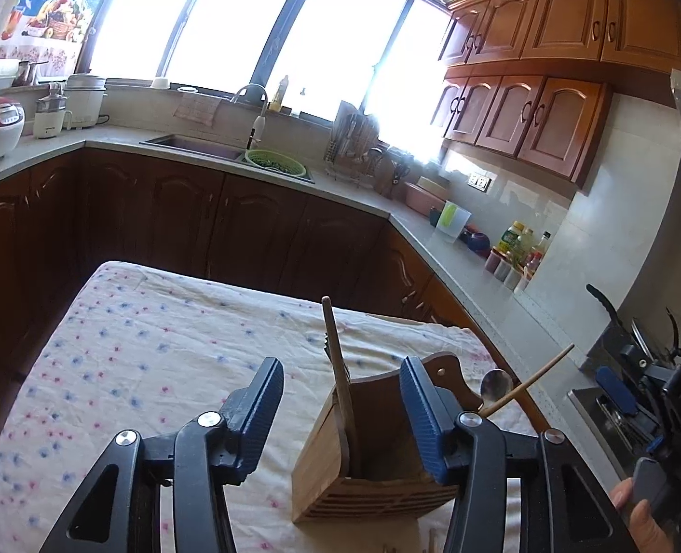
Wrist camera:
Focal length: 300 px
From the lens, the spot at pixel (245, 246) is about 49 in away.
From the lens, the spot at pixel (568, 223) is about 30 in away.
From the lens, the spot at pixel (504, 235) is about 47 in away.
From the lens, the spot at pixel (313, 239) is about 50 in away.
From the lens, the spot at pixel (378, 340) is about 20 in away.
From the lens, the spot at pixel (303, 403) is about 13 in away.
